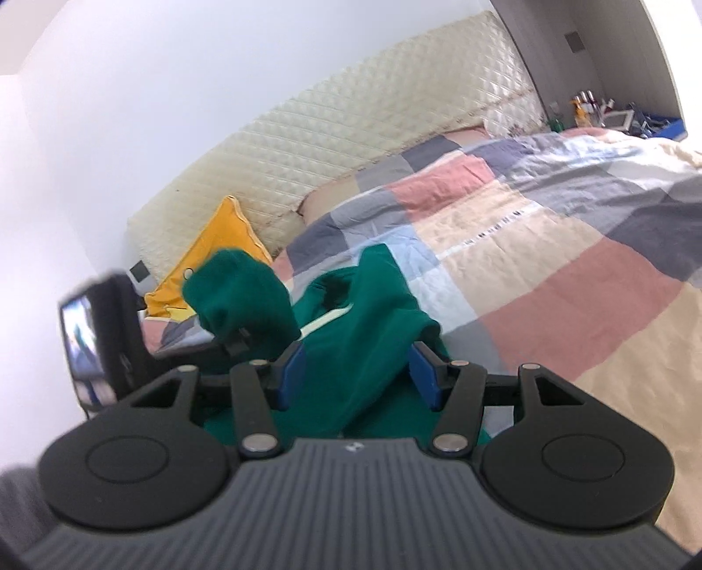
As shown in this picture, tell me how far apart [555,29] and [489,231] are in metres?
1.17

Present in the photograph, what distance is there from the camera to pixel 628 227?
0.36 meters

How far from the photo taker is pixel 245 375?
8.7 cm

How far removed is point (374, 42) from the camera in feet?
3.36

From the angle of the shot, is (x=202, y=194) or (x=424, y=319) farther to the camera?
(x=202, y=194)

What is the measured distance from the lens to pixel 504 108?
3.420 ft

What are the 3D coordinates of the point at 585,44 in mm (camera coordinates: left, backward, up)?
(-1010, -900, 1013)

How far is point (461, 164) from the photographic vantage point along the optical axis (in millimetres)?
787

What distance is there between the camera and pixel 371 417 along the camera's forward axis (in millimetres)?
319

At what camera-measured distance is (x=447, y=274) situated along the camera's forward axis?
1.836ft

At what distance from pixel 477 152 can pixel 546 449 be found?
89.2 cm

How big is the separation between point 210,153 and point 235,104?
0.739 ft

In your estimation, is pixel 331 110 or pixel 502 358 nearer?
pixel 502 358

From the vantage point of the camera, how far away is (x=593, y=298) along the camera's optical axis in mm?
317

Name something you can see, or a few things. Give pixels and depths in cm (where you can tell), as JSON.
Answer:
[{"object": "headboard", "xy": [351, 131], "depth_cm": 109.5}, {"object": "quilt", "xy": [548, 272], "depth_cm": 41.1}, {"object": "green garment", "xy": [368, 325], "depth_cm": 40.0}, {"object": "yellow cushion", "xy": [219, 246]}, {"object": "small lit screen", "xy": [81, 342]}]

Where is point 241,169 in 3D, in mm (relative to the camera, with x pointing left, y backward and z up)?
(449, -1147, 394)

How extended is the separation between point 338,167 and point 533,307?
3.019 ft

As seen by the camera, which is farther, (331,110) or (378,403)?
(331,110)
